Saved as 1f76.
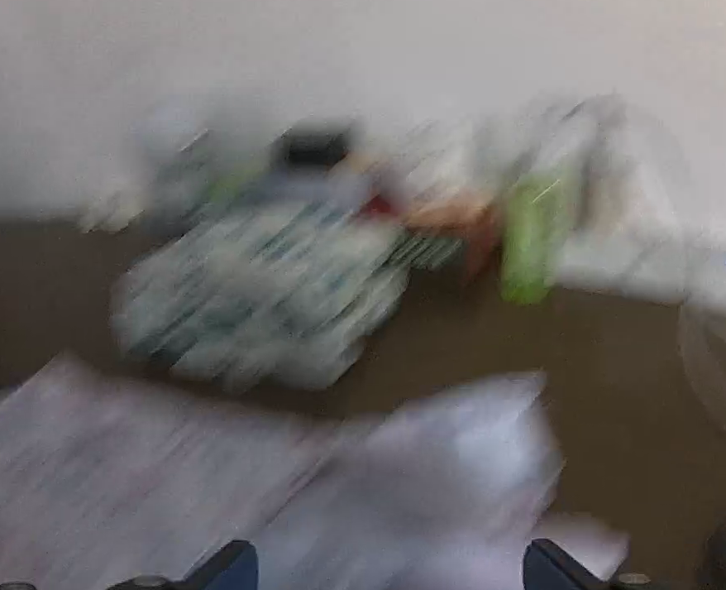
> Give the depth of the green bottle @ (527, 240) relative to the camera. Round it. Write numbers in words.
forty-three centimetres
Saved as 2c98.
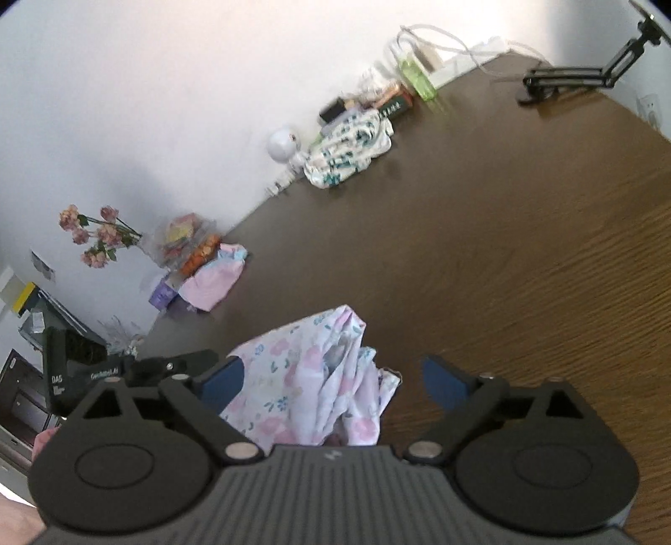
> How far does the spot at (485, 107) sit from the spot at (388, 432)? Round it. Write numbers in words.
forty centimetres
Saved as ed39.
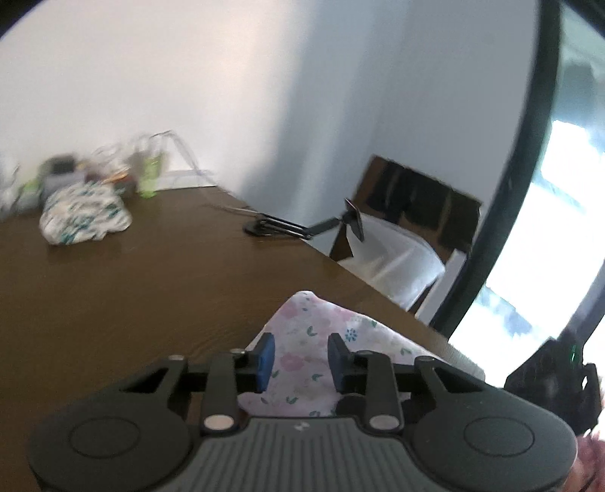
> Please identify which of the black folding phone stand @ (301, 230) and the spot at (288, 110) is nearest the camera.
the black folding phone stand @ (301, 230)
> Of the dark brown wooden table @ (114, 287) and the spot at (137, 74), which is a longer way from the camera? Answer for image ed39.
the spot at (137, 74)
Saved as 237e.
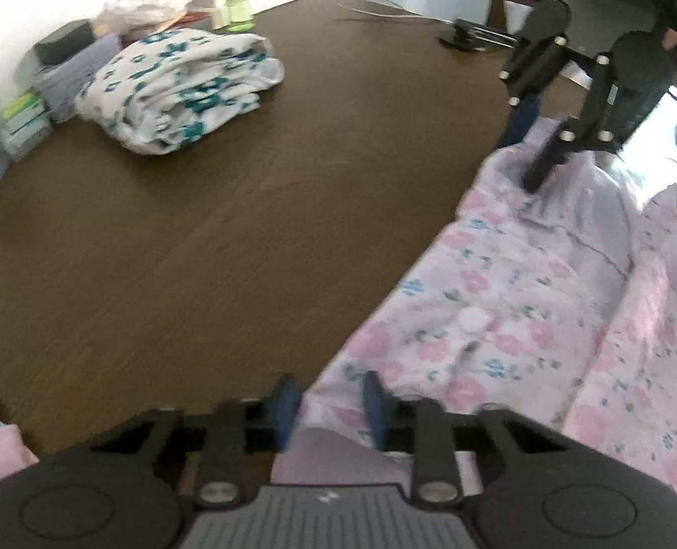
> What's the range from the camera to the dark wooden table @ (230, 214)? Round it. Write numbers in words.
twenty-two centimetres
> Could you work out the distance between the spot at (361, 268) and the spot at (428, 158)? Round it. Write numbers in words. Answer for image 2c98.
seventeen centimetres
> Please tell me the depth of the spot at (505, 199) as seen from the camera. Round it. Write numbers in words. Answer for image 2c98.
twenty-one centimetres
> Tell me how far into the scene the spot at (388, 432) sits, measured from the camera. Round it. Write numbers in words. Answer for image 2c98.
sixteen centimetres
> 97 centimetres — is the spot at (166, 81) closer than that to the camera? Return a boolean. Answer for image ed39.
true
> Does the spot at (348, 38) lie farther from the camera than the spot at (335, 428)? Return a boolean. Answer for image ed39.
true
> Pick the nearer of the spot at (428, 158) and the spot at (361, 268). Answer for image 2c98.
the spot at (361, 268)
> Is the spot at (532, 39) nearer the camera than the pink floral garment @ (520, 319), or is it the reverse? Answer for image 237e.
the pink floral garment @ (520, 319)
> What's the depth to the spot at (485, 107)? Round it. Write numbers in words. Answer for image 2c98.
thirty-three centimetres
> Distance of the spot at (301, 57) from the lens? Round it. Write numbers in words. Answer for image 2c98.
fifty-six centimetres
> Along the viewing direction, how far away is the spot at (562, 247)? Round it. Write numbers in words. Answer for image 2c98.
fifteen centimetres
